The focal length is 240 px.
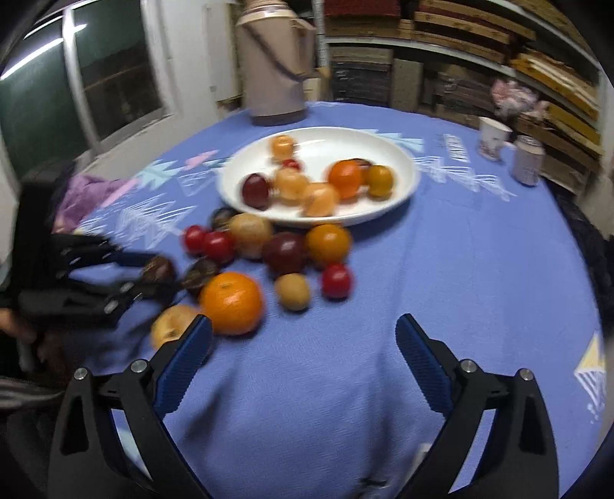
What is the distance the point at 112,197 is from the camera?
361 mm

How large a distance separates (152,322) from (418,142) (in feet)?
1.73

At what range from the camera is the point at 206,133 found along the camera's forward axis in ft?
1.80

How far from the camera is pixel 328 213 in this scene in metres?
0.24

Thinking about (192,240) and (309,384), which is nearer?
(309,384)

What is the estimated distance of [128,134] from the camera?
97.4cm

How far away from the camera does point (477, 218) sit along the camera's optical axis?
23.8 cm

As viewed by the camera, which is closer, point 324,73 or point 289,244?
point 289,244

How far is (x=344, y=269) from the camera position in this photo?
17.9cm

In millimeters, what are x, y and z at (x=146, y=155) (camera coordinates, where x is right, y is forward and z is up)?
(-934, 1086, 578)

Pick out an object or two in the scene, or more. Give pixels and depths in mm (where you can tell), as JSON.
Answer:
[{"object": "orange", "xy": [231, 301], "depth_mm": 150}, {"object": "purple cloth", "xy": [88, 192]}]

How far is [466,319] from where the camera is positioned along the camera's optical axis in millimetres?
156

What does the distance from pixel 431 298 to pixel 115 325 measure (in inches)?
9.67

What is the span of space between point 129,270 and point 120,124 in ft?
4.41

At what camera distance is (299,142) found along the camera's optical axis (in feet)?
1.22

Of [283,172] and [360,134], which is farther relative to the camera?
[360,134]

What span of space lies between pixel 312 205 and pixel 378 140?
19.7 centimetres

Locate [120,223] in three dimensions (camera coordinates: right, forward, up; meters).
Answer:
(-0.303, 0.303, 0.049)
